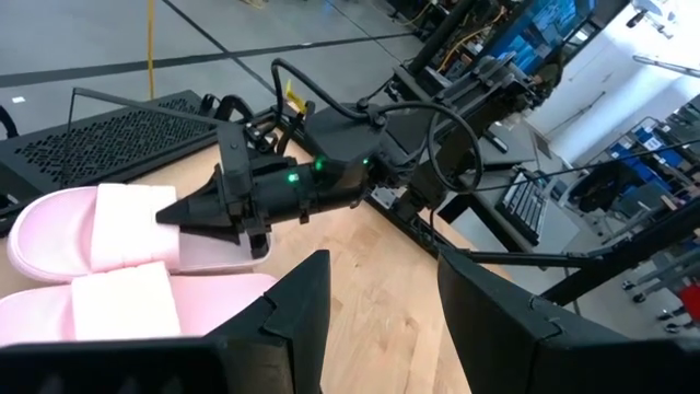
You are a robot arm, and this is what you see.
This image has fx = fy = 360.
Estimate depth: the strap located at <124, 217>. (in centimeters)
approx. 34.3 centimeters

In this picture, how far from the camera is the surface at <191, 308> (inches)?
approx. 14.3 inches

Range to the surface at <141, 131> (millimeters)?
approx. 917 millimeters

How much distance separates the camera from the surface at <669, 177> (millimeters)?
approx. 3964 millimeters

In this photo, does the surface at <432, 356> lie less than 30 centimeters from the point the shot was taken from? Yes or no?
no

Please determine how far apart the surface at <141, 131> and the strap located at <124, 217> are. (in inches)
approx. 27.2 inches

